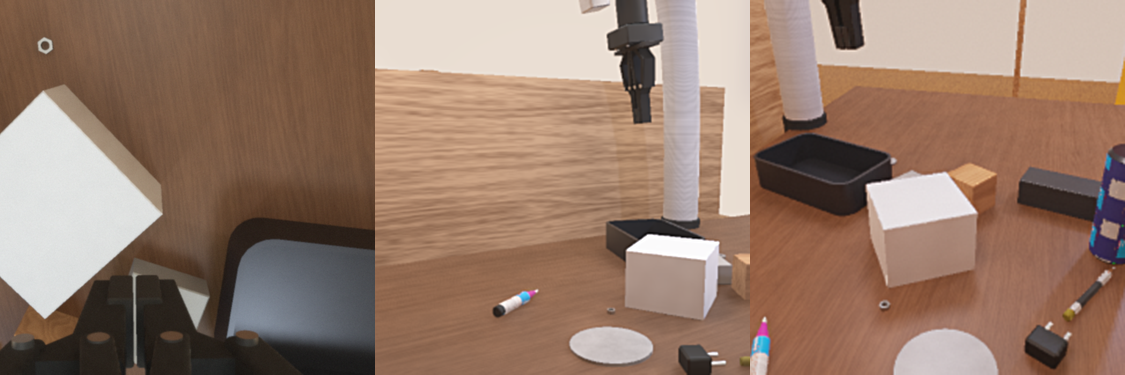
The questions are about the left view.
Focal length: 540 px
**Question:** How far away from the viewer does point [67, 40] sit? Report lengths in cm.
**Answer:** 37 centimeters

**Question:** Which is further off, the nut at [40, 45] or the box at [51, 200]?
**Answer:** The nut

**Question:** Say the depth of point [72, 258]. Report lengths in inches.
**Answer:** 13 inches

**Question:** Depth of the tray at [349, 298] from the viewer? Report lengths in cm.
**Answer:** 42 centimeters

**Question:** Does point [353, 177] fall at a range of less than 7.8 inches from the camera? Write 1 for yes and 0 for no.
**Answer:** 0

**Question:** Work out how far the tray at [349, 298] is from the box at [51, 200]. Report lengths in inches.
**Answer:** 10 inches

